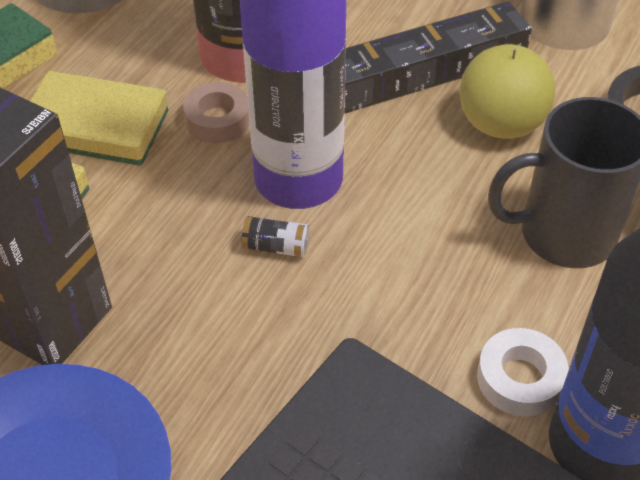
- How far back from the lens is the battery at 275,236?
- That's 796 mm.
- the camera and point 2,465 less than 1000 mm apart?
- Yes
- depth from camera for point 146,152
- The depth is 880 mm.
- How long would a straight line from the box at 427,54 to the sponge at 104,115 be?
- 289 mm
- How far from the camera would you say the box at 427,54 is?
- Maybe 907 mm.
